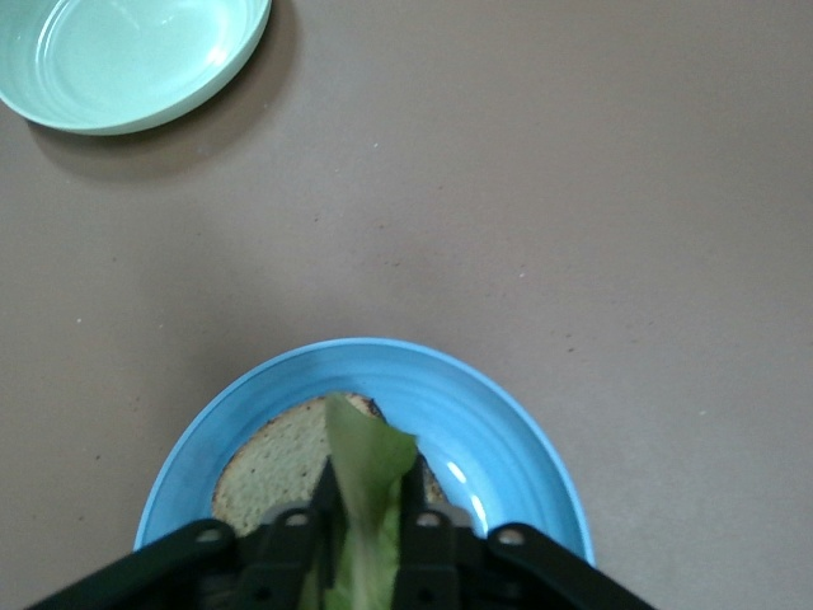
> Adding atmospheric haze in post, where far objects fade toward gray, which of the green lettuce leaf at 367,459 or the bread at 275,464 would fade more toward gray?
the bread
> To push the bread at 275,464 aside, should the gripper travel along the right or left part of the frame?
left
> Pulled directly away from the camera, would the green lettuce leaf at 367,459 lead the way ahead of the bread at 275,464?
no
